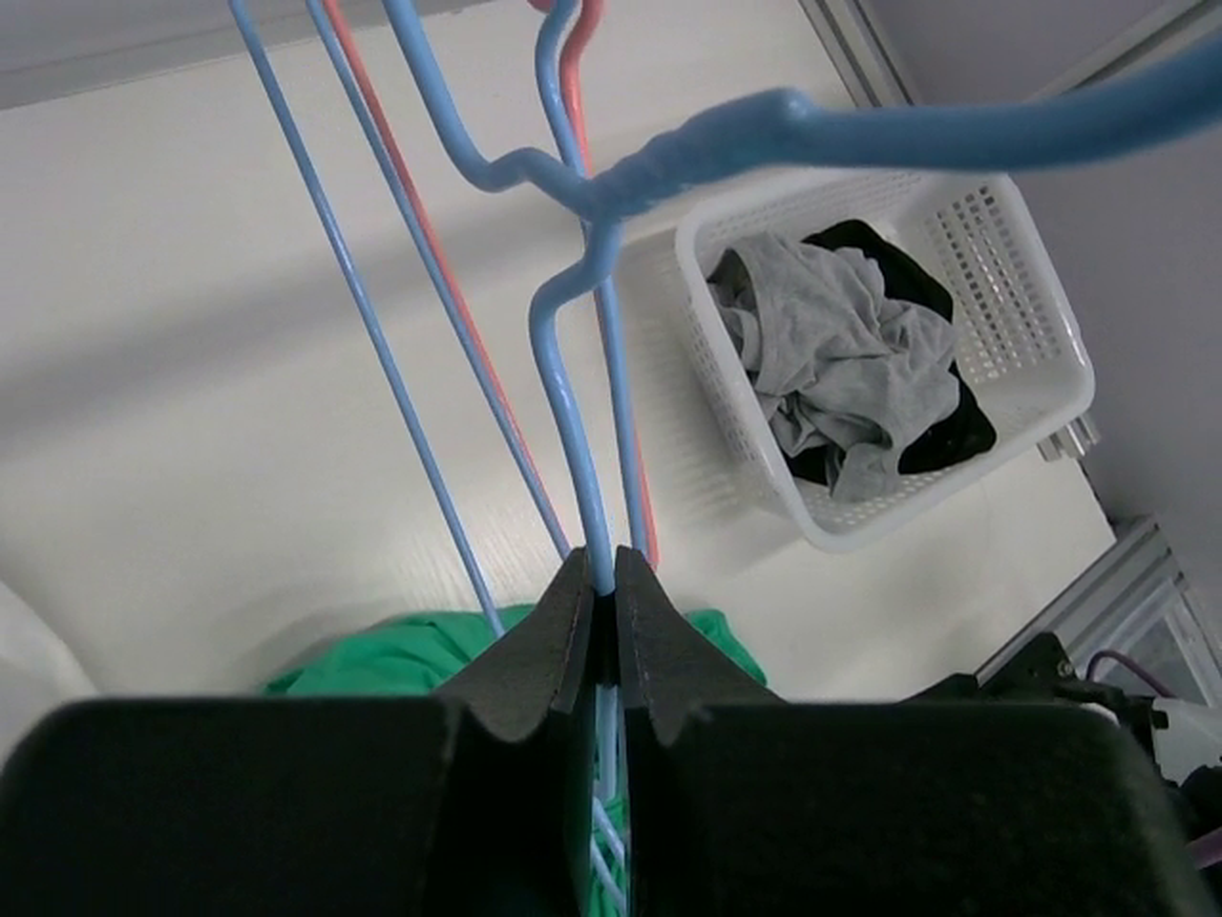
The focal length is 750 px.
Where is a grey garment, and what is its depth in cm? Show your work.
Position in the image: (846, 363)
Endpoints: (742, 290), (921, 434)
Size in pixels = √((921 - 742)² + (434 - 290)²) = 230 px
Actual size ≈ 16.7 cm
Distance = focal length · actual size / size in pixels = 750 · 16.7 / 230 = 54.5 cm
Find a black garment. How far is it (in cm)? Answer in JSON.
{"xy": [965, 434], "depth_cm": 57.8}
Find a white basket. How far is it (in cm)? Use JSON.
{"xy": [969, 230], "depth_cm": 67.4}
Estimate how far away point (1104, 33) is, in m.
0.63
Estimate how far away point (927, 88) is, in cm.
77.7
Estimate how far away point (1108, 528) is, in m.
0.78
